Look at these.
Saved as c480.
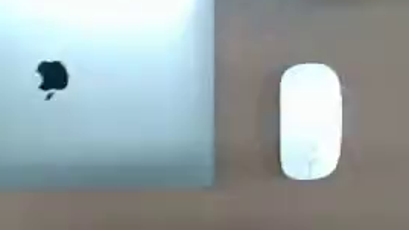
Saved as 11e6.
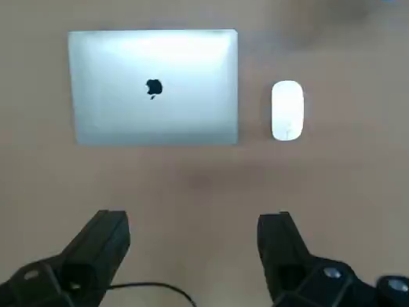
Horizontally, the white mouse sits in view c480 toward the right.
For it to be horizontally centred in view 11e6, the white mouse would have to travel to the left.
